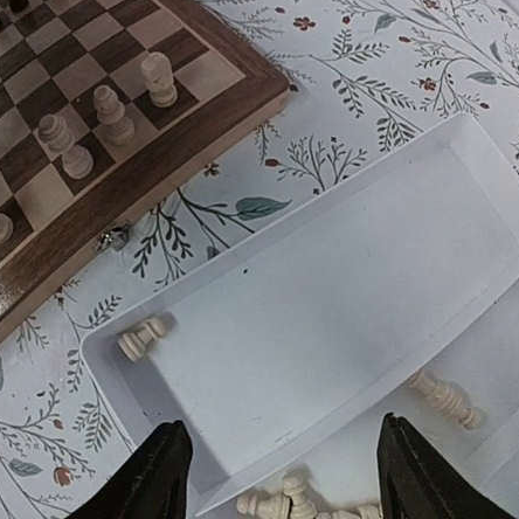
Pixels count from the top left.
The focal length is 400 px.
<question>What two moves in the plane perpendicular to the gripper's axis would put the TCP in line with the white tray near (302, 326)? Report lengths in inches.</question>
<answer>1 inch to the right, 2 inches down.</answer>
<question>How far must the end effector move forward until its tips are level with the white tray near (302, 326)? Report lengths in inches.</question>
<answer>Approximately 4 inches.</answer>
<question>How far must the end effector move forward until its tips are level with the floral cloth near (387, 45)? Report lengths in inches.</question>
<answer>Approximately 10 inches.</answer>
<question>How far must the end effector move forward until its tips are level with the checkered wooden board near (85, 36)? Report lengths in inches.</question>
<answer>Approximately 8 inches.</answer>
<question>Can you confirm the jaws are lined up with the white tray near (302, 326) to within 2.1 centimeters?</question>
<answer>No.</answer>
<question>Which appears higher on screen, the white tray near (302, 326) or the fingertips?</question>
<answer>In the camera image, the white tray near (302, 326) appears higher than the fingertips.</answer>
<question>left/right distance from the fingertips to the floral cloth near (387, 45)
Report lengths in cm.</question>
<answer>9 centimeters to the right.</answer>
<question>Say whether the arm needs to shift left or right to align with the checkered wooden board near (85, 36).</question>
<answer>Left.</answer>
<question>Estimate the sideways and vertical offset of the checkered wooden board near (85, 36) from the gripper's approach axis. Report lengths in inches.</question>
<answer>5 inches to the left, 4 inches up.</answer>
